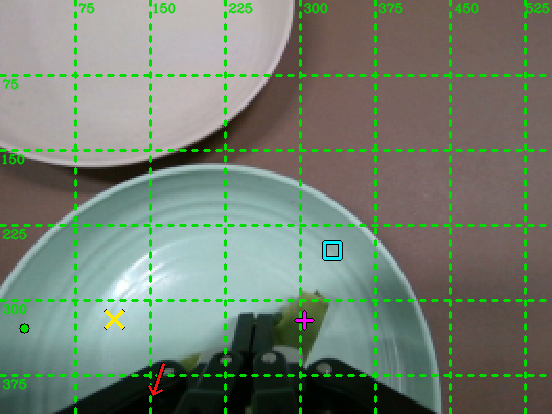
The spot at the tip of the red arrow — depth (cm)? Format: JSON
{"estimate_cm": 9.9}
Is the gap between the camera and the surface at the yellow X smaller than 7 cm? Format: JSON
{"estimate": false}
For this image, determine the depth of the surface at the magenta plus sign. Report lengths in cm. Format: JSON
{"estimate_cm": 15.4}
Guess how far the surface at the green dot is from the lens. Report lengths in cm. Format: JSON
{"estimate_cm": 13.6}
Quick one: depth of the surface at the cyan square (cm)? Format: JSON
{"estimate_cm": 15.9}
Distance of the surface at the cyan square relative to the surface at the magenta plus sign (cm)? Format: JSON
{"estimate_cm": 3.5}
